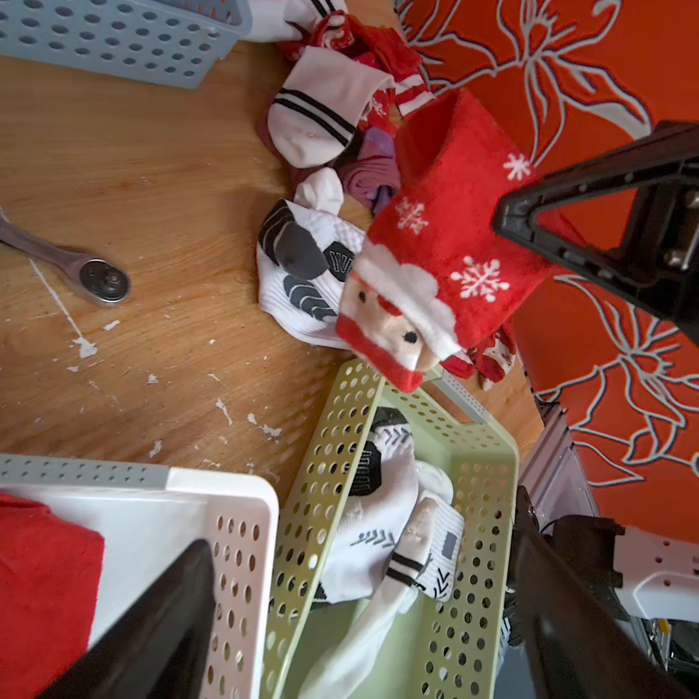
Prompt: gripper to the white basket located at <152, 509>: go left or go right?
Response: left

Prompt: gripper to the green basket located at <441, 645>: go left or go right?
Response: right

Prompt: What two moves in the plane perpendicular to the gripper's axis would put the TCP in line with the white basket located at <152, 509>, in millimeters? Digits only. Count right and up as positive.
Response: [-136, -125]

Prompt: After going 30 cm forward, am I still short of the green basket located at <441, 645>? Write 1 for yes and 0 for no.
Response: 0

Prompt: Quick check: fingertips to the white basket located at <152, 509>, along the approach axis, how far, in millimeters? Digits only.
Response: 119

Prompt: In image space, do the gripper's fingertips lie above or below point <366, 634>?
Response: above

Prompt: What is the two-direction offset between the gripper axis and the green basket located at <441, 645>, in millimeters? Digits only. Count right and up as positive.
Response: [72, -316]

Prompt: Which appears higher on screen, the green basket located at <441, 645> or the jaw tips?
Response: the jaw tips

